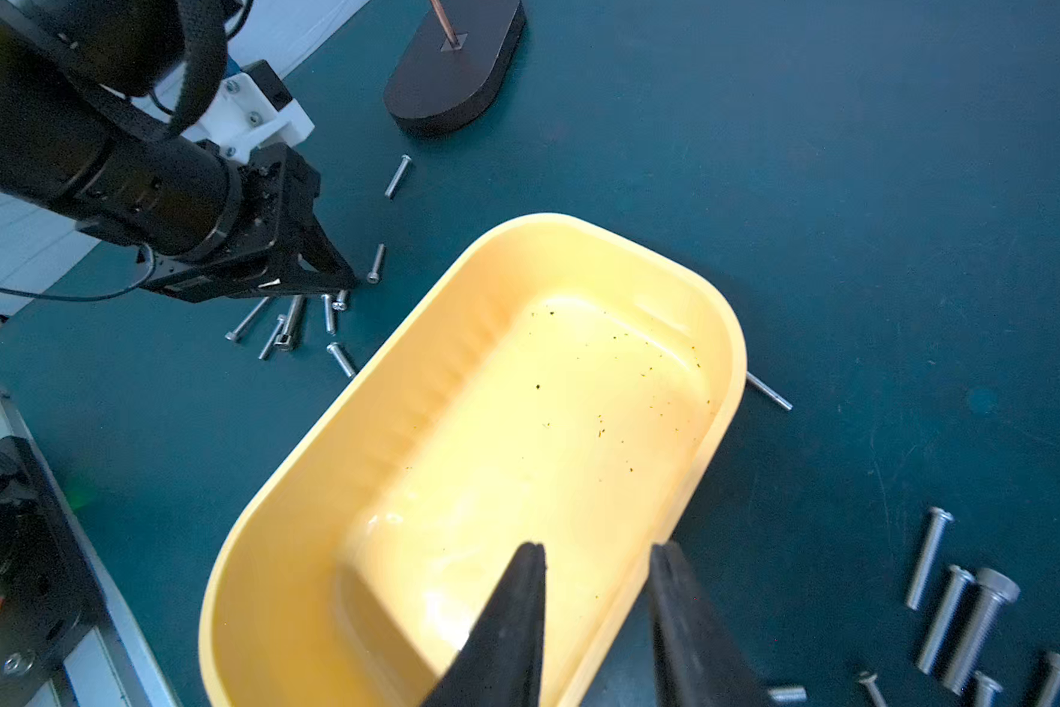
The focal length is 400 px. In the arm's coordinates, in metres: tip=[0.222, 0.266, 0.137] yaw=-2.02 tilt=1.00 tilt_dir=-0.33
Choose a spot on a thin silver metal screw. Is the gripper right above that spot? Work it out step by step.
Thin silver metal screw: pixel (961, 578)
Where the gripper would land: (618, 583)
Offset right in the picture ≈ 0.148 m
Offset up in the picture ≈ 0.002 m
Picture right, in the arm's axes = (cos(yaw), sin(yaw)) = (cos(-2.02), sin(-2.02)) = (-0.434, -0.901)
Picture up, in the arm's axes = (-sin(yaw), cos(yaw)) = (0.901, -0.434)
Move = offset right × picture right + offset up × picture up = 0.148 × (-0.434, -0.901) + 0.002 × (0.901, -0.434) = (-0.062, -0.134) m
Target = tip + move = (0.222, 0.266) + (-0.062, -0.134) = (0.160, 0.132) m
Distance to move = √((-0.062)² + (-0.134)²) = 0.148 m
Lined up (within 0.02 m)? 0.148 ≥ 0.02, so no
